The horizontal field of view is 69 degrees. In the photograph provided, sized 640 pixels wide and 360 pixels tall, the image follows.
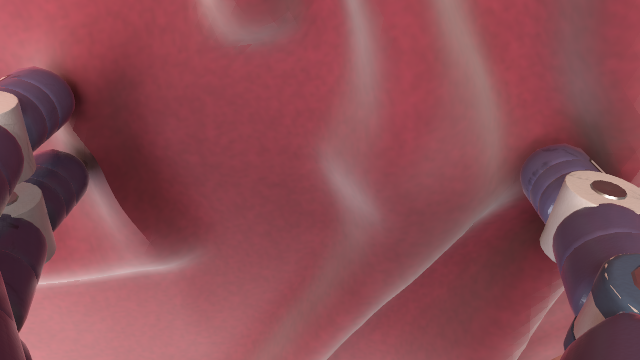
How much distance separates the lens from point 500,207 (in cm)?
15.0

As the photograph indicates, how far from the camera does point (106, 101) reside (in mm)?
129

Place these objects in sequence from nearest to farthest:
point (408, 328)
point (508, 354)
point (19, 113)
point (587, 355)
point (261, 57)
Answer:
point (587, 355) < point (19, 113) < point (261, 57) < point (508, 354) < point (408, 328)

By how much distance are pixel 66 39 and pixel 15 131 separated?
39 mm

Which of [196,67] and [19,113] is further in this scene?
[196,67]

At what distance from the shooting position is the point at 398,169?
12.2 cm

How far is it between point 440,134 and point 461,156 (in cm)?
1.1

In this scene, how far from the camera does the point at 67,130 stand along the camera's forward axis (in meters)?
0.131

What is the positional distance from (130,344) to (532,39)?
18.4 centimetres

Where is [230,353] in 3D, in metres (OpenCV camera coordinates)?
(-0.037, 0.072, 0.195)

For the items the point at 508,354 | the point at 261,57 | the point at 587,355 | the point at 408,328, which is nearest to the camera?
the point at 587,355

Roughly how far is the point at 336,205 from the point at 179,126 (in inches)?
2.17

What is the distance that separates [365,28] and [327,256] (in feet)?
0.269

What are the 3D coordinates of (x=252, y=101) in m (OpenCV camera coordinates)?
(-0.020, -0.023, 0.137)

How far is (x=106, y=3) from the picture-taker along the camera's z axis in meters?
0.122

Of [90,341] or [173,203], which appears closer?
[173,203]

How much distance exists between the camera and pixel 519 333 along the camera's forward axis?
14.7 cm

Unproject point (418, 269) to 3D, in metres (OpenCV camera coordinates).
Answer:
(0.030, 0.028, 0.145)

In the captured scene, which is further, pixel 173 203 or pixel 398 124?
pixel 173 203

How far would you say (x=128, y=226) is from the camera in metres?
0.144

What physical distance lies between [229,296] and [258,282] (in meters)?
0.014

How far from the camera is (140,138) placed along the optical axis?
0.141 meters

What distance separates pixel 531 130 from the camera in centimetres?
13.6
